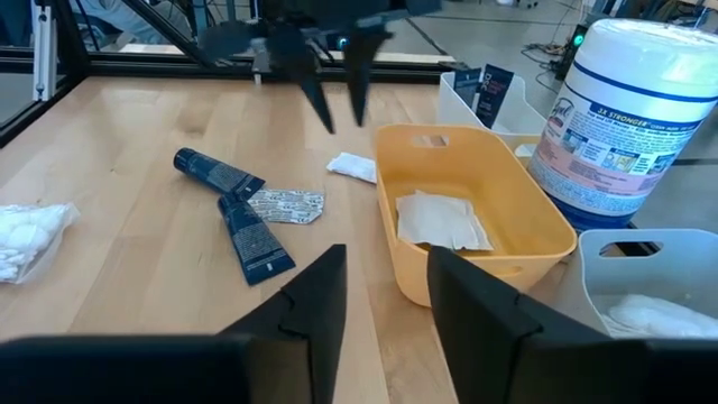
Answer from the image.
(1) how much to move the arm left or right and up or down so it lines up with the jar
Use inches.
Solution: 7.8 right, 0.5 up
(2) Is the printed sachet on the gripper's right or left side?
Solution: left
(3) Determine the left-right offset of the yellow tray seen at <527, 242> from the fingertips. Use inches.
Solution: 5.7 right
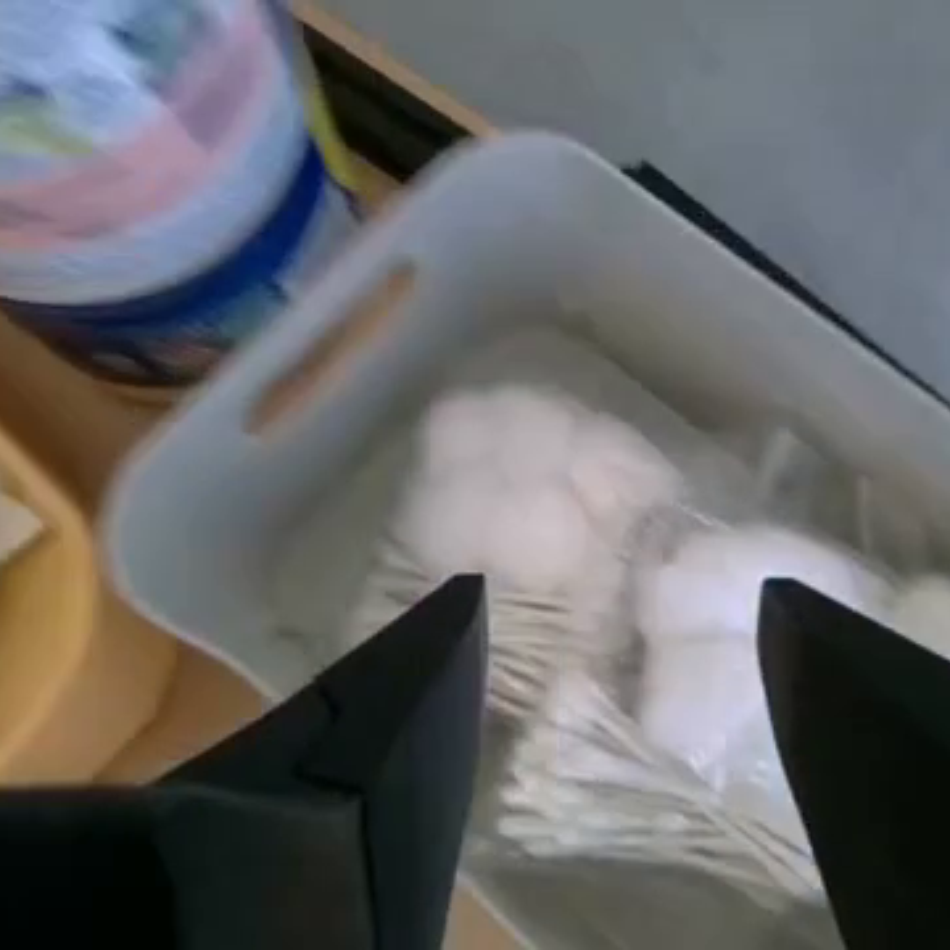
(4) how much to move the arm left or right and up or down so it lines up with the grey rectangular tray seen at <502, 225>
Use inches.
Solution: 0.9 left, 1.5 up
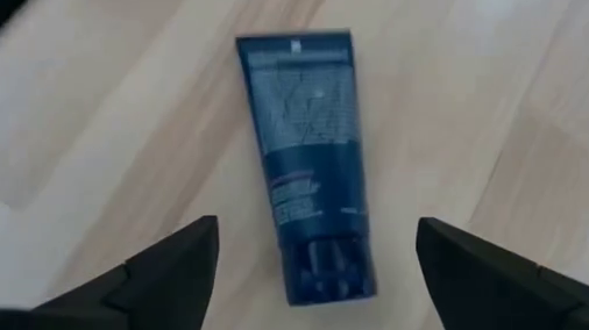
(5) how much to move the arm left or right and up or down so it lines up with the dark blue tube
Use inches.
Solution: 0.2 left, 0.7 up
